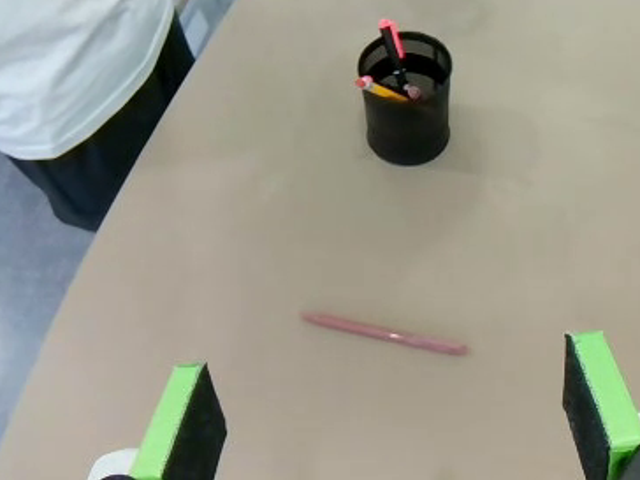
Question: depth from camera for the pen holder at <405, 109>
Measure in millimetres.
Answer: I'd estimate 531 mm.

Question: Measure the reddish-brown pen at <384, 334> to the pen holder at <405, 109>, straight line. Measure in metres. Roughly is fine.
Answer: Best guess: 0.19 m.

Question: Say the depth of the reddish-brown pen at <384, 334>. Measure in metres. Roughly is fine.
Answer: Estimated at 0.53 m.

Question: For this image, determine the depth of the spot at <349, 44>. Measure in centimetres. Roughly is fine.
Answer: Approximately 69 cm.

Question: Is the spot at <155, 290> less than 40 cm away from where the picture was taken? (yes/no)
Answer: No.

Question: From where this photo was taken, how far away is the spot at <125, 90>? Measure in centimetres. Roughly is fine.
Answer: Roughly 80 cm.

